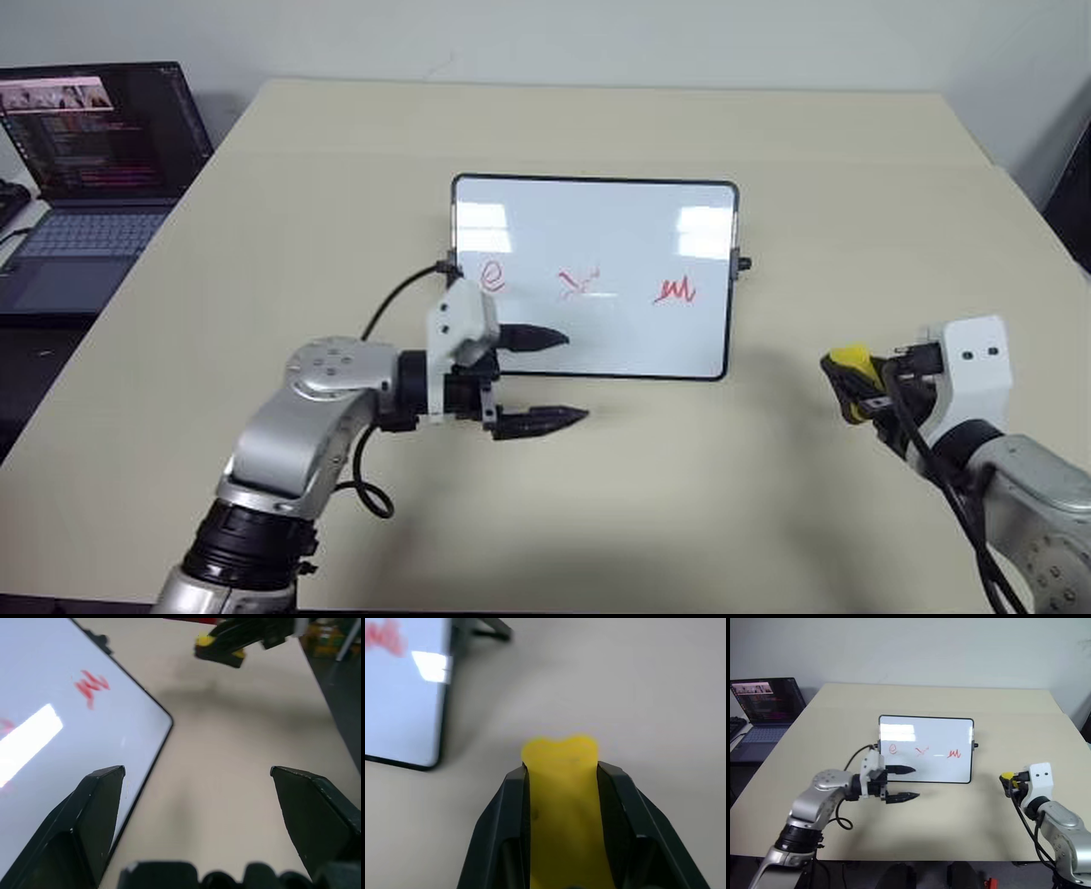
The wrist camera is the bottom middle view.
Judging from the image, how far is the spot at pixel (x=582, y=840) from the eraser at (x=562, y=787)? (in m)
About 0.021 metres.
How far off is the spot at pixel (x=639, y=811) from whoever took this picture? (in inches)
About 2.6 inches.
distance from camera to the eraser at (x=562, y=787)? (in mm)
About 92 millimetres.
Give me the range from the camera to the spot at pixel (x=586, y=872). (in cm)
About 8.1 centimetres.
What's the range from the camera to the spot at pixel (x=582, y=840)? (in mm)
About 85 millimetres.
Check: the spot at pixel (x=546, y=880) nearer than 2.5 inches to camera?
No.
